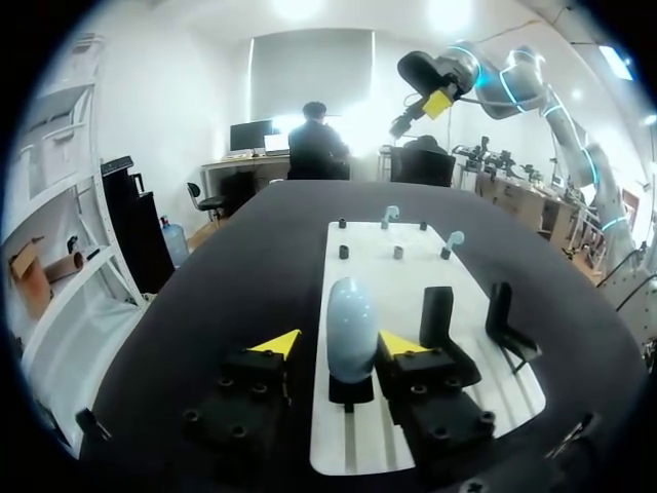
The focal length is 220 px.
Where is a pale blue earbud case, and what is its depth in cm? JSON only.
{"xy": [350, 327], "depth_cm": 8.7}
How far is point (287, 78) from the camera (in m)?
1.964
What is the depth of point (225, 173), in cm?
229.8
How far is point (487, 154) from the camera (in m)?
1.482
